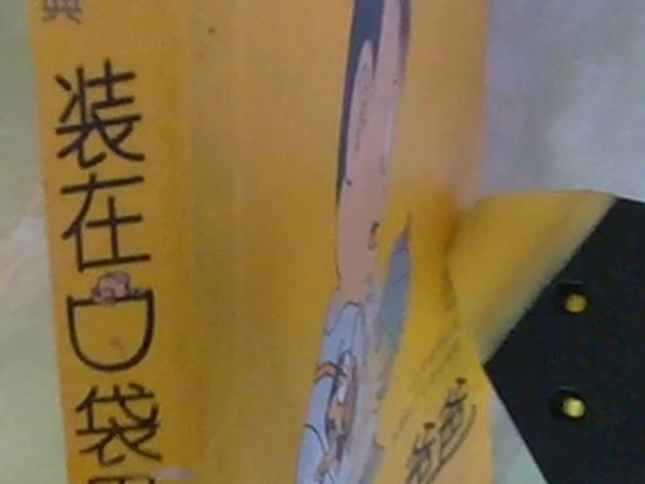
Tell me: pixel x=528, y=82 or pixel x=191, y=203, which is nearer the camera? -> pixel x=191, y=203
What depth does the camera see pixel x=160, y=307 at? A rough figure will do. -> 7 cm
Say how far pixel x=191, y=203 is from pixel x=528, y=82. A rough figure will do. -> 16 cm
